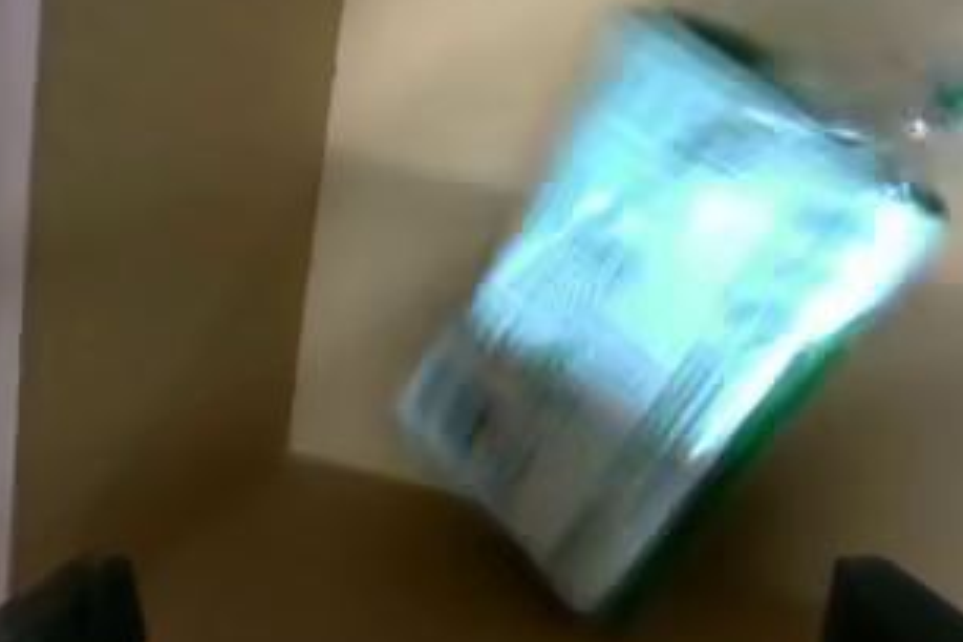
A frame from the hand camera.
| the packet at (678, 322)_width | 5.4 centimetres |
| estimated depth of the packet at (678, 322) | 16.7 centimetres |
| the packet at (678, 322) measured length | 9.0 centimetres |
